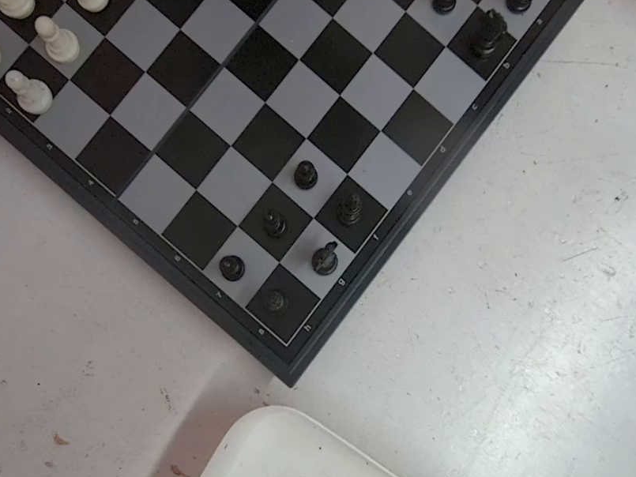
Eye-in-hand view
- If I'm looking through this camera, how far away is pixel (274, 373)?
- 26.1 cm
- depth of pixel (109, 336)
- 28.6 cm
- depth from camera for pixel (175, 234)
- 27.2 cm
